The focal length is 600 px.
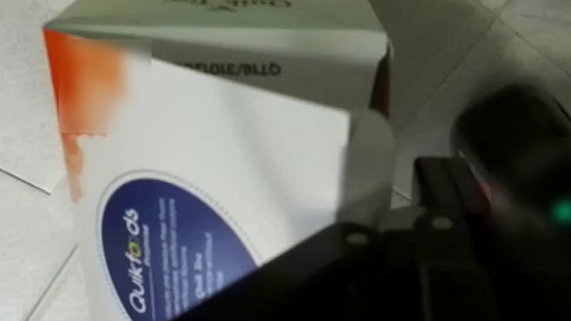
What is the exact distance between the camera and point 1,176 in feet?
1.101

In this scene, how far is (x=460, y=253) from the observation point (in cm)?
11.4

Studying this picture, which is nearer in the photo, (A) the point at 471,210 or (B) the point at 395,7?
(A) the point at 471,210

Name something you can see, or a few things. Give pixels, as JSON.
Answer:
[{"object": "white Quik Tea box", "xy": [225, 134]}]

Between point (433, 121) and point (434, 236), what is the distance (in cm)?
20.9

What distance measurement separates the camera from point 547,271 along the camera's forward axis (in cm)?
10.1

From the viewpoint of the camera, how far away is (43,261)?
1.194ft

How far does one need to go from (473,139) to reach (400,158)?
5.6 cm

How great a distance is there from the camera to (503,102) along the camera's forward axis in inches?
11.19

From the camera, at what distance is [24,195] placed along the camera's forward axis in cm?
34.1

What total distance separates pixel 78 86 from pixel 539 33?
0.232 m

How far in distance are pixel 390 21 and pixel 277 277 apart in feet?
0.700

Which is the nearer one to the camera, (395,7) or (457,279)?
(457,279)

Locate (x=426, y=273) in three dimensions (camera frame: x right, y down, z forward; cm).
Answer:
(2.4, 1.9, 10.2)

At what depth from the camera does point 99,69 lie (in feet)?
0.525

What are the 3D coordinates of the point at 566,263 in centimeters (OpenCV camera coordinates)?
(5.0, 1.8, 10.5)

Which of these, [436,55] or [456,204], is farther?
[436,55]

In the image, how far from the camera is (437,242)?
4.71 inches
